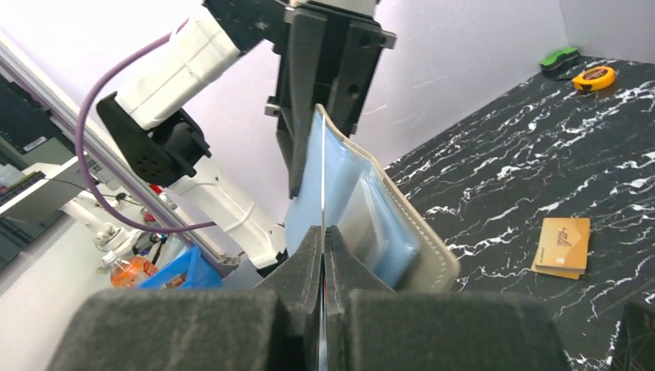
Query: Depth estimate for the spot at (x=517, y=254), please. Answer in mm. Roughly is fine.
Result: 482
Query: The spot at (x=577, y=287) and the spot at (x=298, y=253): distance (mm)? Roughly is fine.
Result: 445
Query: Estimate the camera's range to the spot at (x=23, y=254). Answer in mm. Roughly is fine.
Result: 2097
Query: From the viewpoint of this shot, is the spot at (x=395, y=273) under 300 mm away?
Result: yes
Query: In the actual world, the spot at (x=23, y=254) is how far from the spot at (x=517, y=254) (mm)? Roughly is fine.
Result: 2750
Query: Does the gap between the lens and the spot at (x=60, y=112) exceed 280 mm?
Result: yes
